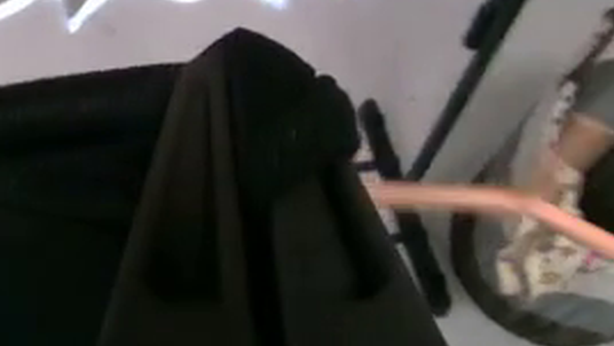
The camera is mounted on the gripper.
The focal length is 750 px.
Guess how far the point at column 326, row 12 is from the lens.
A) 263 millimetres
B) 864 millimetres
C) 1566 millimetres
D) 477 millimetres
C

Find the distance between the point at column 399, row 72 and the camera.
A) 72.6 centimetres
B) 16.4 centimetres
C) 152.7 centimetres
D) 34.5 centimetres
C

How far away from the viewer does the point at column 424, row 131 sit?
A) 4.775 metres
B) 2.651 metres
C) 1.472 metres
C

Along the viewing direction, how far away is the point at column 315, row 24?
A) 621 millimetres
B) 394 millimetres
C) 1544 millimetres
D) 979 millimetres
C

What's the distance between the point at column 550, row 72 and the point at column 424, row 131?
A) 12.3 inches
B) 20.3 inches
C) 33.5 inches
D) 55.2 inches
A

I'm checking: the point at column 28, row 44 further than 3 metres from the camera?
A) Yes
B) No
B

